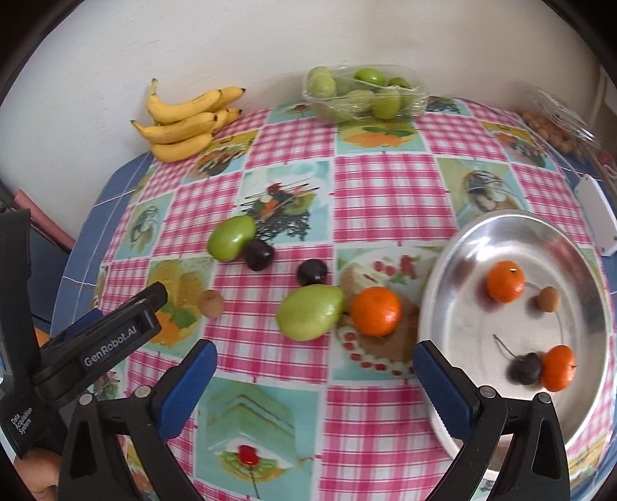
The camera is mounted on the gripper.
From the camera's spot, on which side of the brown fruit at (211,305) should I tell someone to look for the green mango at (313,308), right or left?
Answer:
right
Measuring x from the photo's centre, increasing to the right, is the brown fruit at (211,305)'s horizontal error negative or positive?
Answer:
negative
Which side of centre would the silver tray at (459,317) appear on in a copy of this photo wrongly mirrored left-to-right once, right or left?
Answer:
left
